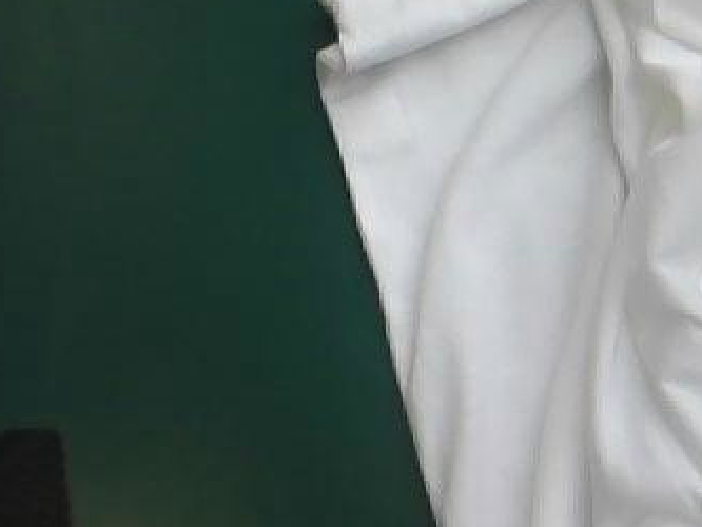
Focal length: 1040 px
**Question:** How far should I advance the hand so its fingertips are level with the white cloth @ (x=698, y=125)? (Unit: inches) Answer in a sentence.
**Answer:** The forward offset of the white cloth @ (x=698, y=125) from the gripper's fingertips along the approach axis is 6.9 in.

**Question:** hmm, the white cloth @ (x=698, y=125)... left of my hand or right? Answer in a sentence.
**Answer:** With the gripper as reference, the white cloth @ (x=698, y=125) sits to the right.

